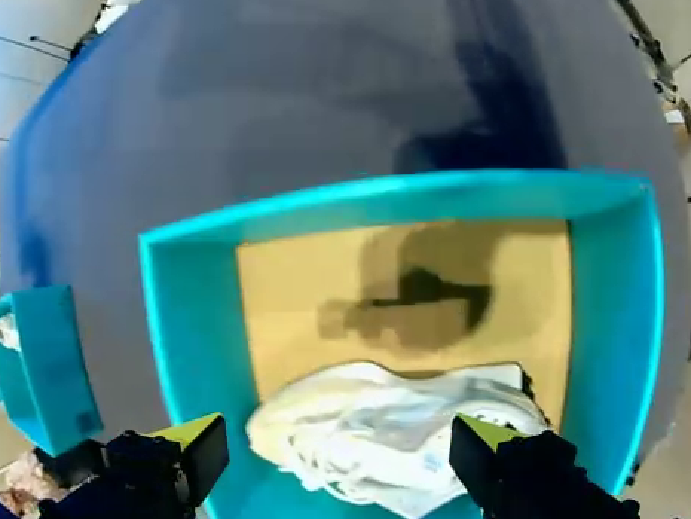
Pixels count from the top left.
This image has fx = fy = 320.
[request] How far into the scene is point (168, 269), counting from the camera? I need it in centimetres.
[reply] Close to 22.7 cm.
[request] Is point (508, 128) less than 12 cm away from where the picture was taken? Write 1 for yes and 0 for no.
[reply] 0
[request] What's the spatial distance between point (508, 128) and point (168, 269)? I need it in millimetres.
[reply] About 351 mm.
